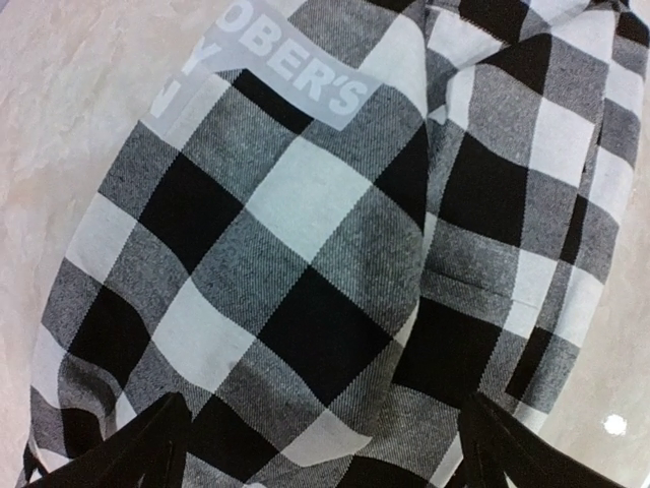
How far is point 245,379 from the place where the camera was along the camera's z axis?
11.8 centimetres

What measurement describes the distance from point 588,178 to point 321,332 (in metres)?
0.153

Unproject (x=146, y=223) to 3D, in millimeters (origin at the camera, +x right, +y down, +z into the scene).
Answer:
(-75, -7, 135)

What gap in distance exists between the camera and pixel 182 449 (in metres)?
0.086

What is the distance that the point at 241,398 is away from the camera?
12.0cm

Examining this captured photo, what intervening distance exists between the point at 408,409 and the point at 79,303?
153 millimetres

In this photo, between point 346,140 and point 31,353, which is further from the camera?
point 31,353

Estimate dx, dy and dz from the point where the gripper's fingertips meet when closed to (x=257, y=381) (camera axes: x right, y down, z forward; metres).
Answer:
(-0.024, 0.000, 0.025)

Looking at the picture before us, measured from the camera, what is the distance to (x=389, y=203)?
0.112m

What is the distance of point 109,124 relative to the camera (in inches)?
6.70

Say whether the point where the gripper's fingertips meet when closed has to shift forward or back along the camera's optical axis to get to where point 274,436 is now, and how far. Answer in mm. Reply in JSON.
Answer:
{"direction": "forward", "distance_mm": 28}

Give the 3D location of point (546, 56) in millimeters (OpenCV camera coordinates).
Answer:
(113, -92, 132)

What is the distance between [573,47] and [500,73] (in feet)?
0.183

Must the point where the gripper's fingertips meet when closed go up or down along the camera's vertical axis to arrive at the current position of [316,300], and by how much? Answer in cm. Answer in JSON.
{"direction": "up", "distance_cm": 3.2}

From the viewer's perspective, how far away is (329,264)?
0.113 meters

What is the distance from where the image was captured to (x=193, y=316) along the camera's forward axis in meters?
0.123

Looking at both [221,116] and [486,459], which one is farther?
[221,116]

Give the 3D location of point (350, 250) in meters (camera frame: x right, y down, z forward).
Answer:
(0.009, 0.004, 0.112)

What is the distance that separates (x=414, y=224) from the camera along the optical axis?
0.111 metres

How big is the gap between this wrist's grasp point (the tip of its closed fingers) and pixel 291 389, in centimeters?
2.4

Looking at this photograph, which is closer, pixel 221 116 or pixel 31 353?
pixel 221 116

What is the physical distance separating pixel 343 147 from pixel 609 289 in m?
0.165

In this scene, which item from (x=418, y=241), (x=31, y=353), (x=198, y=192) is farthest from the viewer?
(x=31, y=353)

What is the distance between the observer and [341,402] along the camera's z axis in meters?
0.109

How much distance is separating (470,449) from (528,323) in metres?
0.060

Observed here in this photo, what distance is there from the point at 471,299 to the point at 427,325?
0.020m

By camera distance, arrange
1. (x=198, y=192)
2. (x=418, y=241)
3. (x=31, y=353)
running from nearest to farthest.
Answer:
(x=418, y=241) < (x=198, y=192) < (x=31, y=353)
